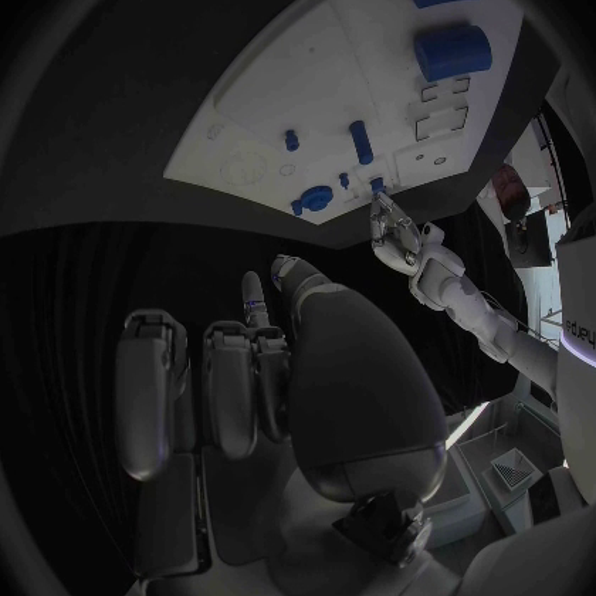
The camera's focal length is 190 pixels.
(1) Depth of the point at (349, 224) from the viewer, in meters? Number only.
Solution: 0.578
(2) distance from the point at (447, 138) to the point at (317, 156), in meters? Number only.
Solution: 0.199
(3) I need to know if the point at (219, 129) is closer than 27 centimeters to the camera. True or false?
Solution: True
